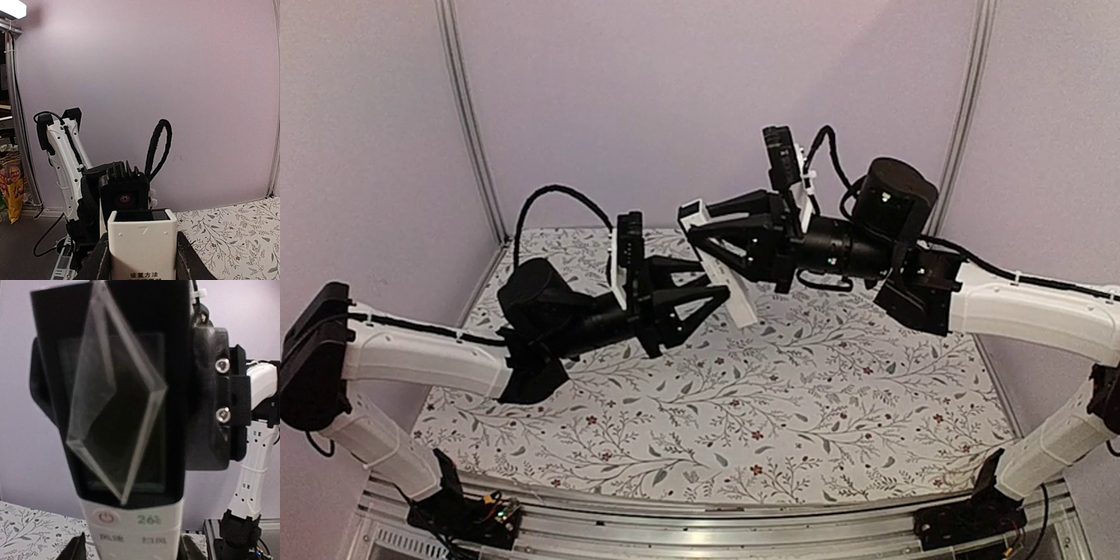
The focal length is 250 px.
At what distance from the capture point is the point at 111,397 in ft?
0.161

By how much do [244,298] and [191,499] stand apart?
0.609 meters

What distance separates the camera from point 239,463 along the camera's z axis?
2.278 ft

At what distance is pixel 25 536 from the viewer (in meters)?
0.573

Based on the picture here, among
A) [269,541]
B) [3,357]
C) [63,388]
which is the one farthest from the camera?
[3,357]

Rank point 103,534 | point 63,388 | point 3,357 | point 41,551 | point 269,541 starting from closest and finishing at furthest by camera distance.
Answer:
point 63,388, point 103,534, point 41,551, point 269,541, point 3,357

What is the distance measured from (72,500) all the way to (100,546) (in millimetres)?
742

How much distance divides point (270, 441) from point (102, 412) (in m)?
0.465

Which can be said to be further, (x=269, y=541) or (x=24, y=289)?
(x=24, y=289)

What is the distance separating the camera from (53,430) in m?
0.739

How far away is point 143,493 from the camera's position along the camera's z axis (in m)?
0.061

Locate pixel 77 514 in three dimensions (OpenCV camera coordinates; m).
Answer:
(-0.200, 0.307, 0.762)

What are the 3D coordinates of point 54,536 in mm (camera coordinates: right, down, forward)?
(-222, 309, 592)

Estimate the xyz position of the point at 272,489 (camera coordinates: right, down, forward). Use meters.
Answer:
(0.404, 0.210, 0.675)

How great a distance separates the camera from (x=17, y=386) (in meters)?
0.740

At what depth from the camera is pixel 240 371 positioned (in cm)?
12.4

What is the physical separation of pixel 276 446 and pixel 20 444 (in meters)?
0.799

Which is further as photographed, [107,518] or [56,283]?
[56,283]

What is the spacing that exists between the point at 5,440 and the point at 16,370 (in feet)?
0.793

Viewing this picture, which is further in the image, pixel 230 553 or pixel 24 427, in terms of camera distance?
pixel 24 427

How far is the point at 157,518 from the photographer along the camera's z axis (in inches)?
2.61

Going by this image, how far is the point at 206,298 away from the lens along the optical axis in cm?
63.0
